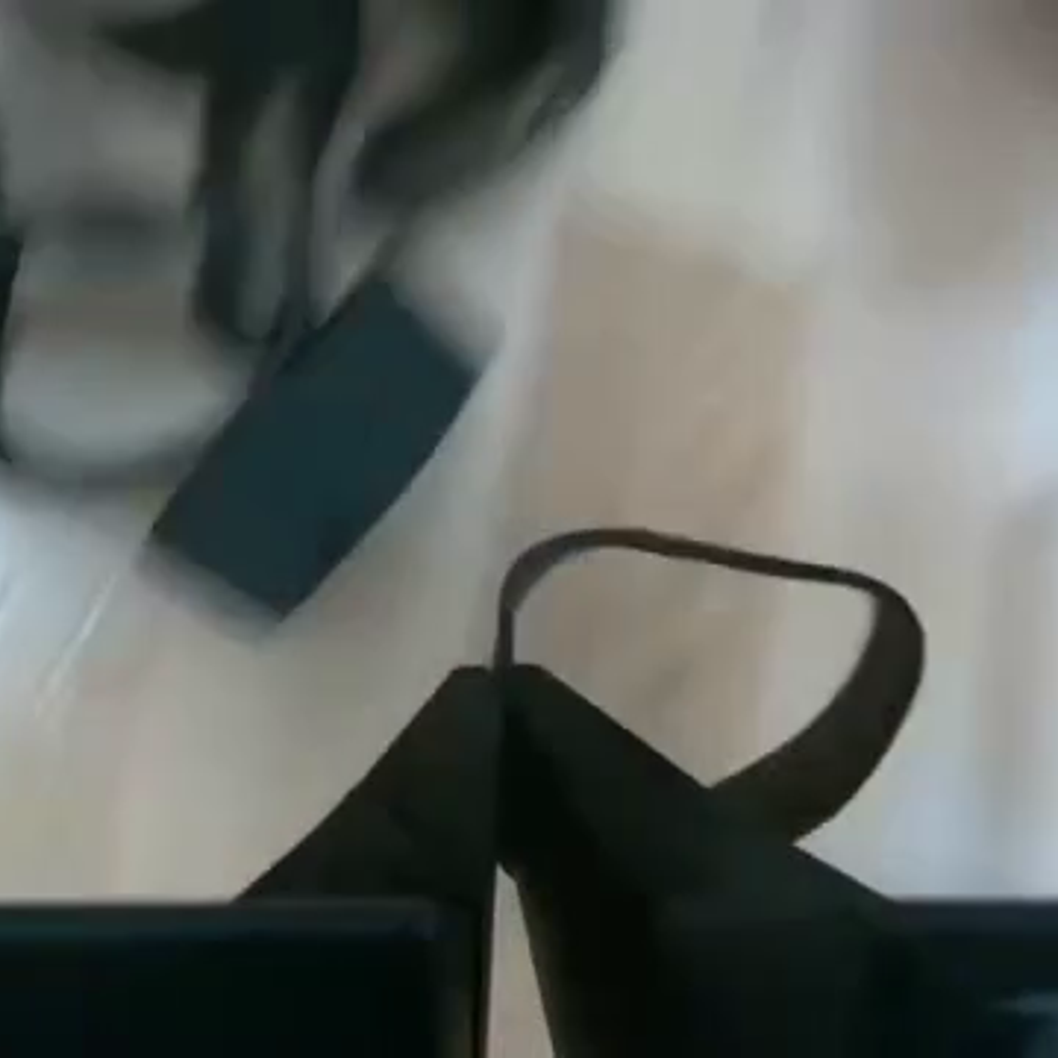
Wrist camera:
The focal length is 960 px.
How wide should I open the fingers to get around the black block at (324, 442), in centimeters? 2.4 centimeters
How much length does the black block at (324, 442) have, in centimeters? 4.4 centimeters
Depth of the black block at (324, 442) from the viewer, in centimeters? 12.4 centimeters
